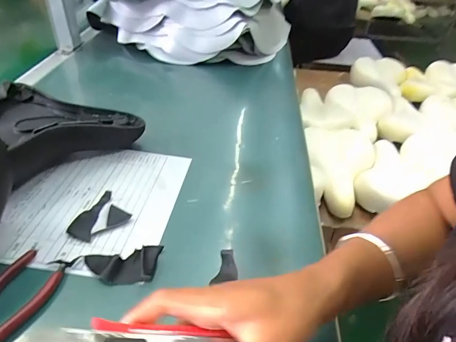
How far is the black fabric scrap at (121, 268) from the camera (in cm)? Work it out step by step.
Edges: (83, 261), (163, 248)
Physical size ≈ 8.0 cm
Size in the image = √((163 − 83)² + (261 − 248)²) = 81 px
Focal length ≈ 340 px
Distance = focal length × physical size ÷ size in the image = 340 × 8.0 ÷ 81 = 33.6 cm
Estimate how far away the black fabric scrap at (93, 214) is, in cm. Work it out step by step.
Edges: (66, 232), (111, 193)
Physical size ≈ 6.8 cm
Size in the image = √((111 − 66)² + (232 − 193)²) = 60 px
Distance = focal length × physical size ÷ size in the image = 340 × 6.8 ÷ 60 = 38.5 cm
